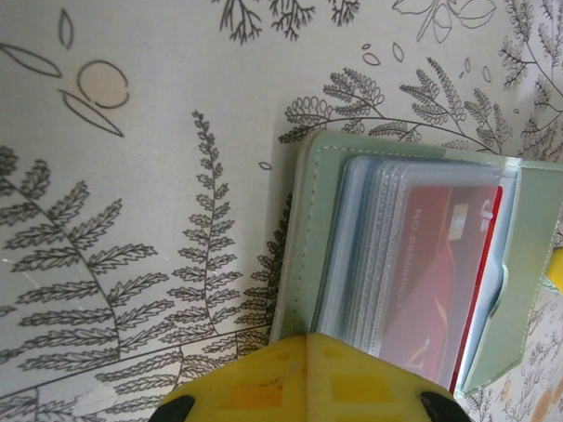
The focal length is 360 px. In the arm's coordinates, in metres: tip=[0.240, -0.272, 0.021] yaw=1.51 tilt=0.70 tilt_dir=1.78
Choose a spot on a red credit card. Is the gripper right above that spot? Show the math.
Red credit card: pixel (447, 219)
Spot straight below the gripper: (293, 343)
Error right in the picture ≈ 0.045 m
Error up in the picture ≈ 0.030 m
Picture right, in the arm's axes = (cos(yaw), sin(yaw)) = (cos(1.51), sin(1.51)) = (0.061, 0.998)
Picture up, in the arm's axes = (-sin(yaw), cos(yaw)) = (-0.998, 0.061)
Move = error right × picture right + error up × picture up = 0.045 × (0.061, 0.998) + 0.030 × (-0.998, 0.061) = (-0.027, 0.047) m
New position = tip + move = (0.240, -0.272) + (-0.027, 0.047) = (0.213, -0.225) m
Length of the move = √((-0.027)² + 0.047²) = 0.054 m
Lined up (within 0.02 m)? 0.054 ≥ 0.02, so no
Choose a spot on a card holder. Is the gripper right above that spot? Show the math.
Card holder: pixel (543, 183)
Spot straight below the gripper: (293, 343)
Error right in the picture ≈ 0.128 m
Error up in the picture ≈ 0.030 m
Picture right, in the arm's axes = (cos(yaw), sin(yaw)) = (cos(1.51), sin(1.51)) = (0.061, 0.998)
Picture up, in the arm's axes = (-sin(yaw), cos(yaw)) = (-0.998, 0.061)
Move = error right × picture right + error up × picture up = 0.128 × (0.061, 0.998) + 0.030 × (-0.998, 0.061) = (-0.022, 0.130) m
New position = tip + move = (0.240, -0.272) + (-0.022, 0.130) = (0.218, -0.142) m
Length of the move = √((-0.022)² + 0.130²) = 0.132 m
Lined up (within 0.02 m)? 0.132 ≥ 0.02, so no
